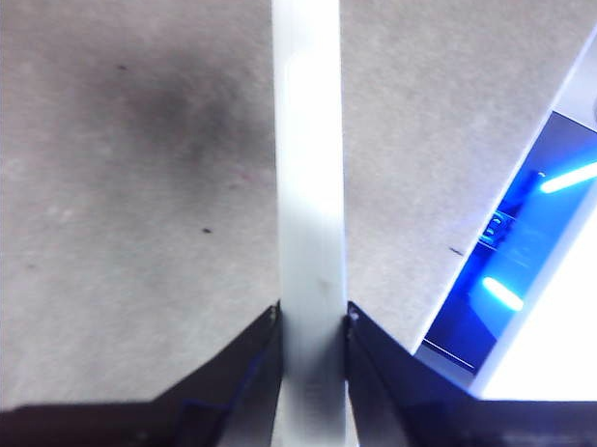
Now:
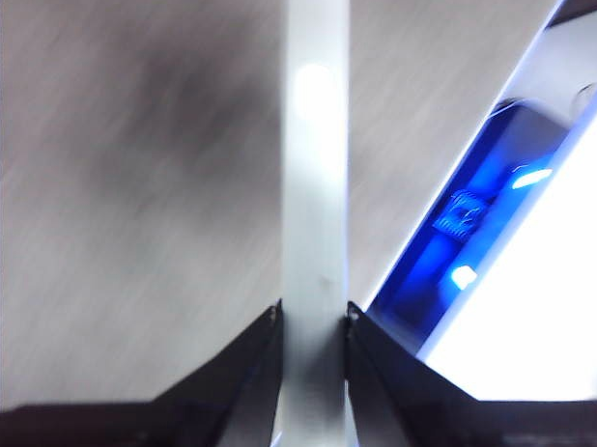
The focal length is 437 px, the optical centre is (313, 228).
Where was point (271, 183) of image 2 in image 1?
hidden
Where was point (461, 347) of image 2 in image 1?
[535, 351]
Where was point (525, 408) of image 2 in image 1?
on the gripper
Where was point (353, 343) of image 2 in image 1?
on the gripper
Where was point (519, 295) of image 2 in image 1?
[591, 296]
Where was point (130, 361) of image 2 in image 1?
hidden
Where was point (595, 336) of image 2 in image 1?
out of view
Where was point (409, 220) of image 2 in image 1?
[473, 225]
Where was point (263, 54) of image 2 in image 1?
hidden
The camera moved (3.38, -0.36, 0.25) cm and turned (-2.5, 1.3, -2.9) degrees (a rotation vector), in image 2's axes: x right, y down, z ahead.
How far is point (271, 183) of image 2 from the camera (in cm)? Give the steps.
In image 1: hidden, so can't triangulate
Depth by eye ≈ 27.6 cm
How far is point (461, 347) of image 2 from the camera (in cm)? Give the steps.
In image 1: (535, 351)
Lens distortion: small
With the camera's turn undone = (535, 351) rotated by (2.5, -1.3, 2.9) degrees = (514, 340)
Disparity in x = 514 - 461 = 53 px
Pixels from centre = 514 - 313 = 201 px
Depth = (focal length · move right - pixels from centre · move ahead) / disparity = (437 · 3.38 - 201 · 0.25) / 53 = (1477.06 - 50.25) / 53 = 1426.81 / 53 = 26.9 cm
